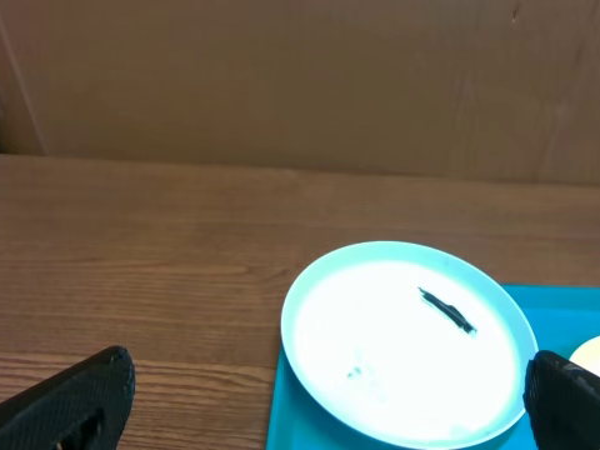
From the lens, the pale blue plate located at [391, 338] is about 30.9 cm away.
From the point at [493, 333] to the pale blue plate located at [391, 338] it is 7.8 cm.
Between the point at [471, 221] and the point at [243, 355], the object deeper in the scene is the point at [471, 221].
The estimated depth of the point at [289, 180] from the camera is 58.3 cm.
